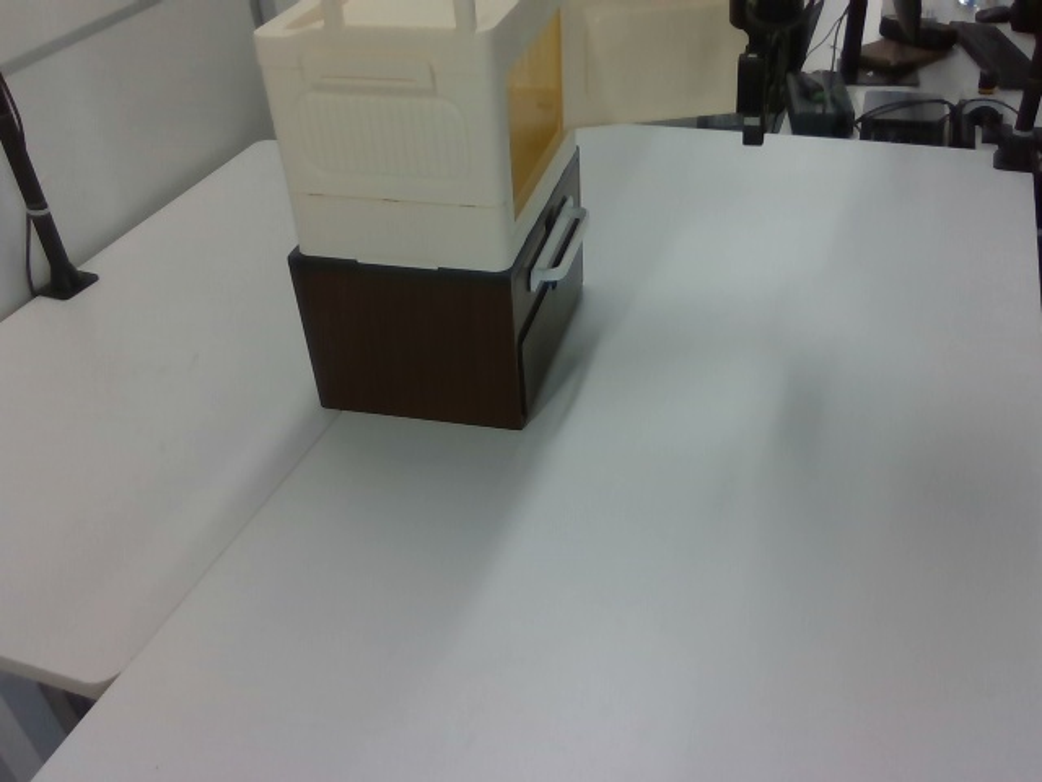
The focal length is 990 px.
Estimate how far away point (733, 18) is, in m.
1.02
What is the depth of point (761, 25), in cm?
100.0
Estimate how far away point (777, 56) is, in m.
1.03
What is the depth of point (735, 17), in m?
1.02
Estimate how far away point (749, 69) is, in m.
1.00
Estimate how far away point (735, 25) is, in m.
1.02
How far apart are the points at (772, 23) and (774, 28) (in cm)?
0.6
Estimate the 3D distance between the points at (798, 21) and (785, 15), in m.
0.02
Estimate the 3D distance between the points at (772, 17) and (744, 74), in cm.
6.0
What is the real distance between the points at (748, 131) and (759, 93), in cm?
5.3
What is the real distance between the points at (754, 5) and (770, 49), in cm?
5.0
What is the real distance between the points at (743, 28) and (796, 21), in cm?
5.3
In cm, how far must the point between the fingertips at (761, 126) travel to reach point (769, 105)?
4.2
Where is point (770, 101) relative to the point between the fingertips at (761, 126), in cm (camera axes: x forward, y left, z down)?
2.1, -1.6, -3.3
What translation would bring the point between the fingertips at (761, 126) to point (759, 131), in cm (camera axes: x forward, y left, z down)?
-4.6, 1.3, 1.8
